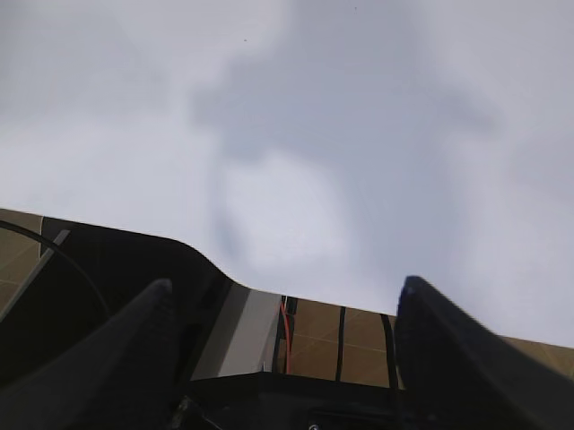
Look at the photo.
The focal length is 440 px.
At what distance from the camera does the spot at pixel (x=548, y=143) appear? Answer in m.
0.271 m
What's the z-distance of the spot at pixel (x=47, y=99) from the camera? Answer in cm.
28.1 cm
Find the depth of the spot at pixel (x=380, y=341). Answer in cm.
117.4 cm
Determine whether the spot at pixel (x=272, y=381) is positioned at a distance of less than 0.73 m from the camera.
Yes
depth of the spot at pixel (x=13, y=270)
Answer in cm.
133.6 cm
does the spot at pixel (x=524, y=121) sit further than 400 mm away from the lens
No
